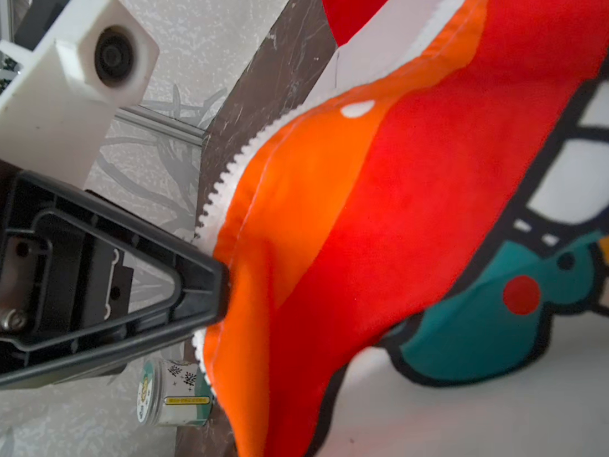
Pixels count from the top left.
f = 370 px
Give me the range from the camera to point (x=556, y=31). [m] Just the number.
0.120
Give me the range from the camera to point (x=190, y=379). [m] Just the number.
0.486
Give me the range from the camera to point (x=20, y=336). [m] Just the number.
0.106
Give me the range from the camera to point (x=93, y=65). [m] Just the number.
0.138
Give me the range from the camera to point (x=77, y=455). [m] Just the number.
0.540
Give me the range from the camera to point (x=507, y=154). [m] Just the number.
0.099
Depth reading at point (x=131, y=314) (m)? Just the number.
0.103
